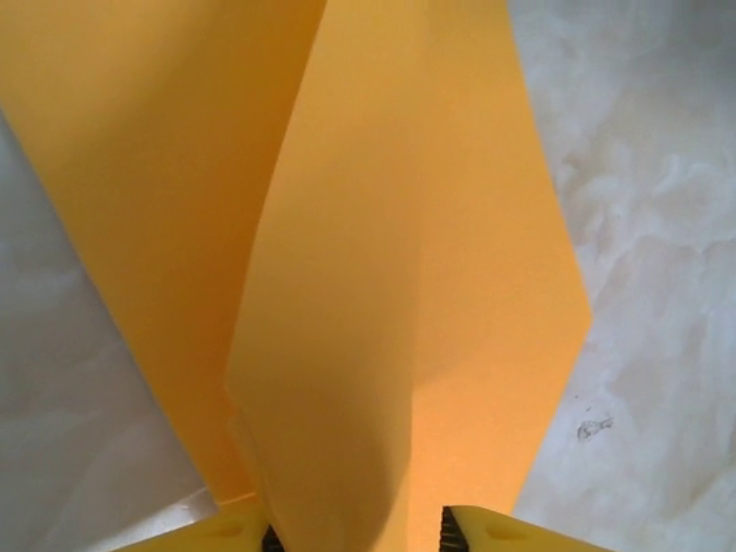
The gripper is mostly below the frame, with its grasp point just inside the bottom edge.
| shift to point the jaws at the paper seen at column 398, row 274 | 0.6 cm right, 3.8 cm up |
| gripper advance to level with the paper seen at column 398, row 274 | 2.4 cm |
